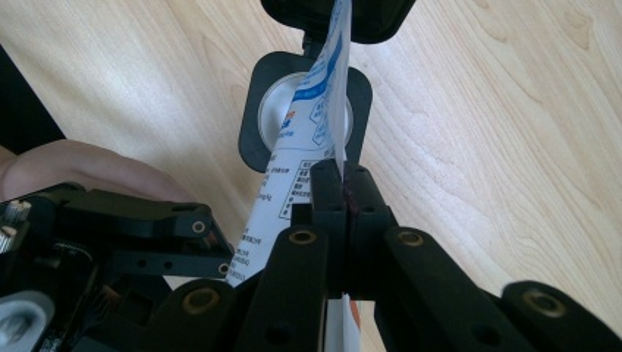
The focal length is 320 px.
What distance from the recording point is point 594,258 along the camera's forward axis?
0.972 ft

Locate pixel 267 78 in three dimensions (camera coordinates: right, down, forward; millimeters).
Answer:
(-25, -57, 188)

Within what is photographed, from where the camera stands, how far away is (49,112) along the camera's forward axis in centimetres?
26.3

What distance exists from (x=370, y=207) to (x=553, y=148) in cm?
29.4

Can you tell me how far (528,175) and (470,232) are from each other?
0.07m

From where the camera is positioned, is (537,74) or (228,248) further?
(537,74)

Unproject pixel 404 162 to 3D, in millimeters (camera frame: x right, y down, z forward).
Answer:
(82, -12, 279)

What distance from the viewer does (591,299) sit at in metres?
0.30

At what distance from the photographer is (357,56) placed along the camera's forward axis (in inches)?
10.71

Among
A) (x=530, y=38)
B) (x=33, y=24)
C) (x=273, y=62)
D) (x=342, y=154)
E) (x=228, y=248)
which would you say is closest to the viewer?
(x=342, y=154)

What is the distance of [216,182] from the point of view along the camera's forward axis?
0.884ft

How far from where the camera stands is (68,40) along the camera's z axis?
25.6 centimetres

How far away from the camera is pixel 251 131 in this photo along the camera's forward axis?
189mm

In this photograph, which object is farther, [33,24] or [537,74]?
[537,74]

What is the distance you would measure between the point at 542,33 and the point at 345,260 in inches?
12.46

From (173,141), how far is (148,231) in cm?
15.8

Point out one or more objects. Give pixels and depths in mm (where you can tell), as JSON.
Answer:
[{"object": "small black block", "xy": [367, 18], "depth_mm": 162}, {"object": "white round dish", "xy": [282, 110]}]

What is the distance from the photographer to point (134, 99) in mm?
262
